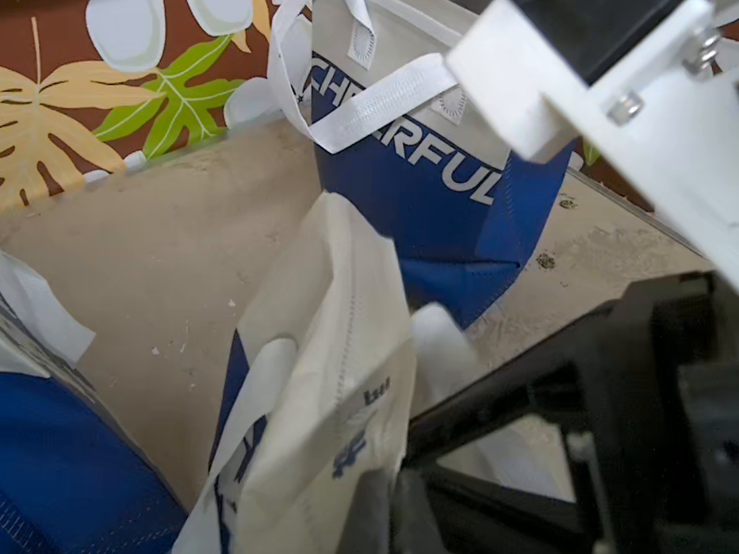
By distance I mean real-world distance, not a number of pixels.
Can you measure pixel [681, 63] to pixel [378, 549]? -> Roughly 3.8 in in a straight line.
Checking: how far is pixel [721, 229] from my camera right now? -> That's 3.6 in.
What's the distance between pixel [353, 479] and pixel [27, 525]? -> Somewhere around 9.4 in.
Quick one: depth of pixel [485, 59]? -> It's roughly 4.3 in from the lens.
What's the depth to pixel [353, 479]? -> About 4.9 in.
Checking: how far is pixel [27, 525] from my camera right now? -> About 11.2 in.
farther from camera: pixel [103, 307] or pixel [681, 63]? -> Pixel [103, 307] is the more distant one.
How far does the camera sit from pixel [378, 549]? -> Roughly 3.2 in from the viewpoint.
